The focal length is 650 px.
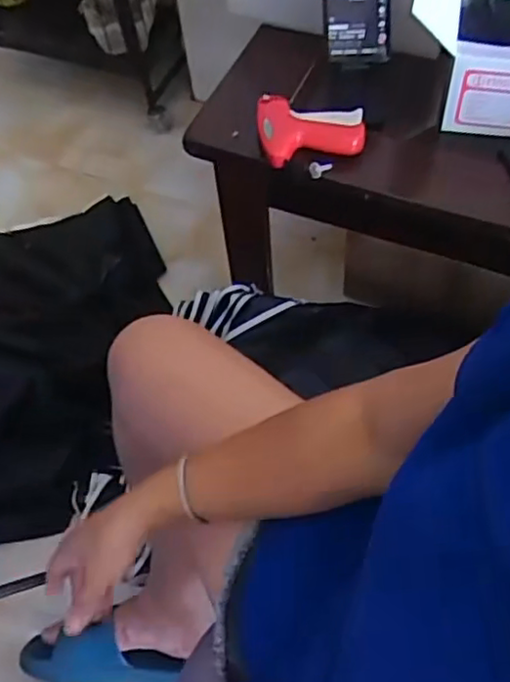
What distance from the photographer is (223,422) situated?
0.65 meters

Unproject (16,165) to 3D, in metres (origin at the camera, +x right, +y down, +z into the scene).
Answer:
(-0.519, -0.380, 1.456)

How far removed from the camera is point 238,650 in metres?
0.55

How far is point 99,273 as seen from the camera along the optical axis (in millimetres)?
1168

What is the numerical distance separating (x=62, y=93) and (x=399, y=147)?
1.12 m

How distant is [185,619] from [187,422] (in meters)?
0.32

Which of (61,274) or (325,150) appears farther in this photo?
(61,274)

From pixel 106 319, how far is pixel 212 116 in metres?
0.47

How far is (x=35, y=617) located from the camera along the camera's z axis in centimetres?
93.0

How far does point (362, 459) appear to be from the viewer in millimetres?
460

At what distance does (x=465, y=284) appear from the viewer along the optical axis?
2.965ft

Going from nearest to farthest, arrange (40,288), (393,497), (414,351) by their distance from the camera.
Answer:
(393,497)
(414,351)
(40,288)

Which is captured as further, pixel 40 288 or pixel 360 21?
pixel 40 288

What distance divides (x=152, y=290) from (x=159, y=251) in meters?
0.10

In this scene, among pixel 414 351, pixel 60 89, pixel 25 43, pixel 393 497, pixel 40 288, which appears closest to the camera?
pixel 393 497

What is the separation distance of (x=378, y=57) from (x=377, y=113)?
0.12 m

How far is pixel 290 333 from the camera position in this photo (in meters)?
0.97

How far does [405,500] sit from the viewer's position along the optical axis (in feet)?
1.05

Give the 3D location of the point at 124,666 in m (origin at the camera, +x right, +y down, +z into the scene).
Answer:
(-0.166, 0.417, 0.827)

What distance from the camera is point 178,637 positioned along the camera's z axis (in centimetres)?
81.9

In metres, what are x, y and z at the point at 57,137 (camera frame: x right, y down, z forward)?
(-0.436, -0.449, 1.475)

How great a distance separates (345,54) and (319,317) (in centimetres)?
38.6

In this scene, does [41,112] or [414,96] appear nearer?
[414,96]
